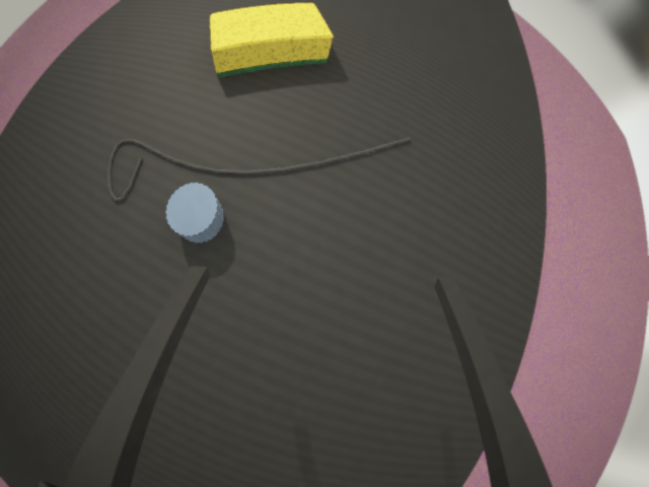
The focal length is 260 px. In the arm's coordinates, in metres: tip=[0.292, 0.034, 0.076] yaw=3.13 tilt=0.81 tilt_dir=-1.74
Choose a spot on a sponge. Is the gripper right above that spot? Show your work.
Sponge: pixel (268, 38)
Where the gripper would land, going straight down: (301, 285)
Error right in the image: about -0.050 m
Error up in the image: about 0.206 m
Image right, in the arm's axes = (cos(yaw), sin(yaw)) = (cos(3.13), sin(3.13)) = (-1.000, 0.012)
Image up, in the arm's axes = (-sin(yaw), cos(yaw)) = (-0.012, -1.000)
Move = error right * image right + error up * image up = -0.050 * (-1.000, 0.012) + 0.206 * (-0.012, -1.000) = (0.048, -0.207) m
Target = tip + move = (0.292, 0.034) + (0.048, -0.207) = (0.340, -0.173) m
Distance to move = sqrt(0.048^2 + (-0.207)^2) = 0.212 m
Lined up (within 0.02 m)? 0.212 >= 0.02, so no
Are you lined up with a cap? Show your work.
Cap: pixel (195, 212)
Where the gripper would land, going straight down: (301, 285)
Error right in the image: about -0.075 m
Error up in the image: about 0.041 m
Image right, in the arm's axes = (cos(yaw), sin(yaw)) = (cos(3.13), sin(3.13)) = (-1.000, 0.012)
Image up, in the arm's axes = (-sin(yaw), cos(yaw)) = (-0.012, -1.000)
Move = error right * image right + error up * image up = -0.075 * (-1.000, 0.012) + 0.041 * (-0.012, -1.000) = (0.075, -0.042) m
Target = tip + move = (0.292, 0.034) + (0.075, -0.042) = (0.367, -0.008) m
Distance to move = sqrt(0.075^2 + (-0.042)^2) = 0.086 m
Lined up (within 0.02 m)? 0.086 >= 0.02, so no
